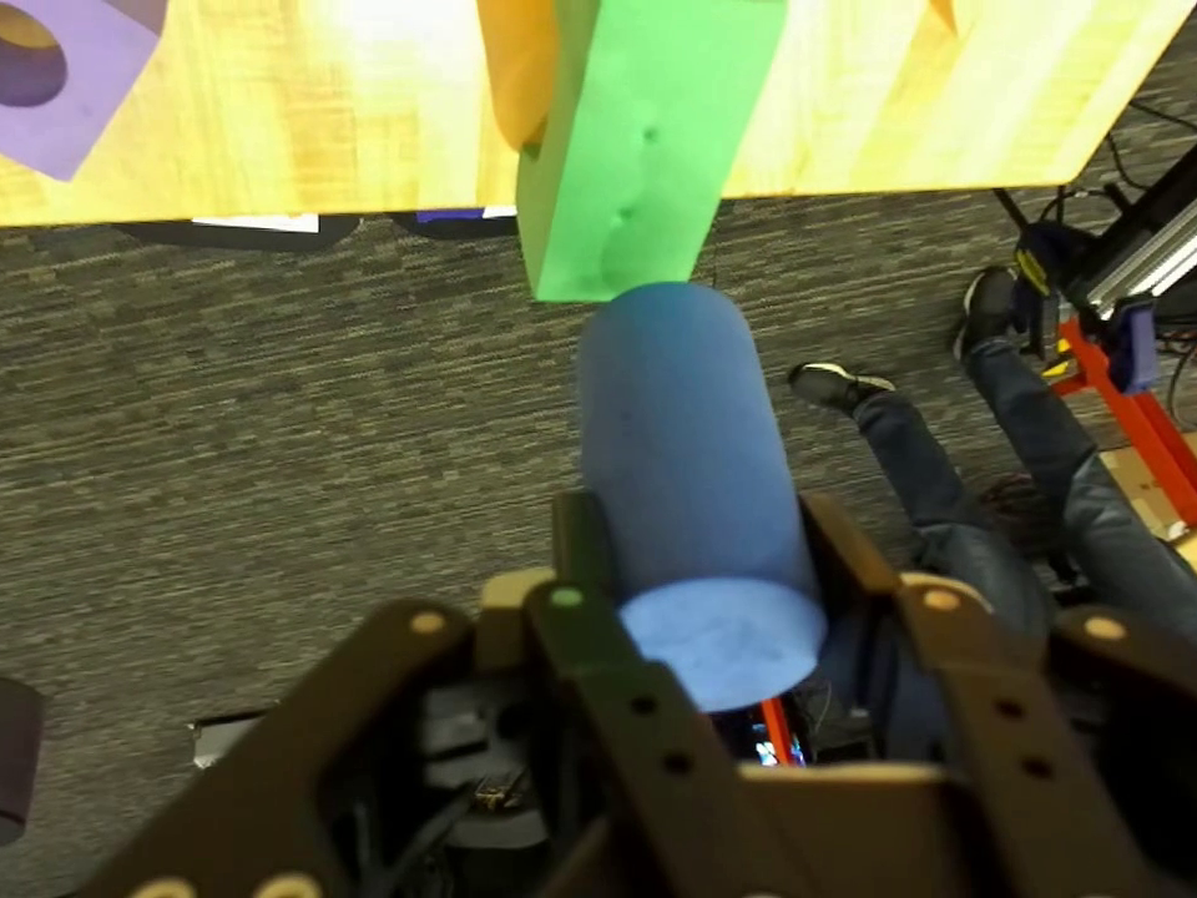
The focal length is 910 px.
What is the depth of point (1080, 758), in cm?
8.8
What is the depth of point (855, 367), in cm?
243.6
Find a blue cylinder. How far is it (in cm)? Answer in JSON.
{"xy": [697, 474], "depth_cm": 15.7}
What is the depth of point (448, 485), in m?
2.665
